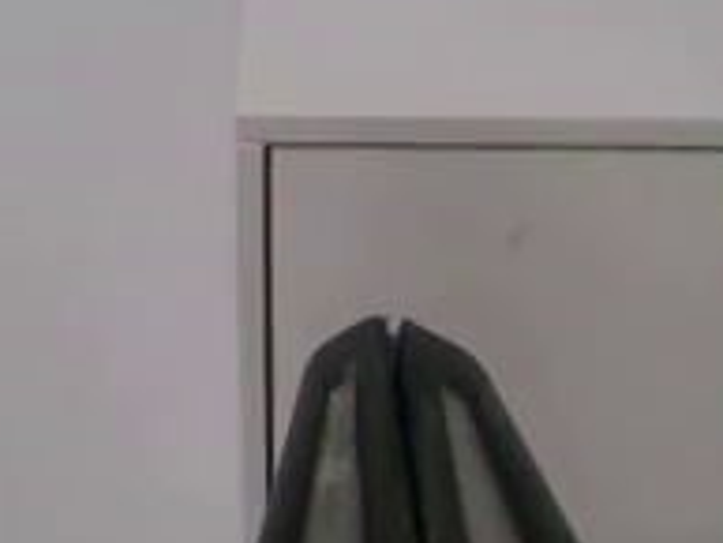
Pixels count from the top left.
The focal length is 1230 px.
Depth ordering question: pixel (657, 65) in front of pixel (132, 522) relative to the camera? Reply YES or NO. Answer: YES
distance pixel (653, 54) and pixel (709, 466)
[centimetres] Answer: 15.6
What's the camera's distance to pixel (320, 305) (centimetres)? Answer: 40.3
